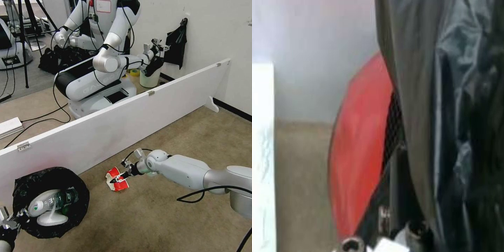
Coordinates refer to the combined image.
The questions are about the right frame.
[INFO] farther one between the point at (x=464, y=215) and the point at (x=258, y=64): point at (x=258, y=64)
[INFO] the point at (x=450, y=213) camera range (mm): 75
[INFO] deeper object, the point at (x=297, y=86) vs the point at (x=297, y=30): point at (x=297, y=86)
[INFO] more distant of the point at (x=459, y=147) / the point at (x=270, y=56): point at (x=270, y=56)
